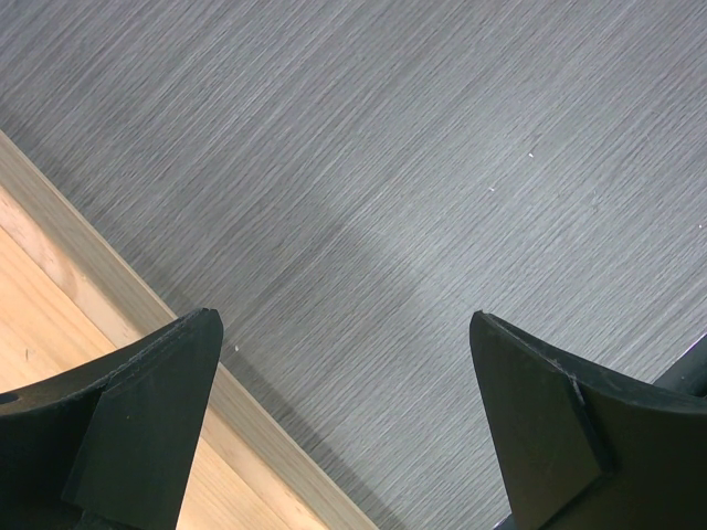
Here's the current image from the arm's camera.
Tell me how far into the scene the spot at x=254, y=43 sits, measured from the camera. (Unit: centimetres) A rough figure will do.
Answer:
~29 cm.
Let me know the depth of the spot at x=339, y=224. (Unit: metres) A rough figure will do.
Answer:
~0.29 m.
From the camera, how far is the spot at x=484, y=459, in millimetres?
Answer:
~300 mm.
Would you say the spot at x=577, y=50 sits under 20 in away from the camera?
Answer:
Yes.
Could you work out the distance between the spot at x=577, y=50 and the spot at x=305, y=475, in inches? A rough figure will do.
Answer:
~13 in.
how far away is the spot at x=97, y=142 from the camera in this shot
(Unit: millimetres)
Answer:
~292 mm.
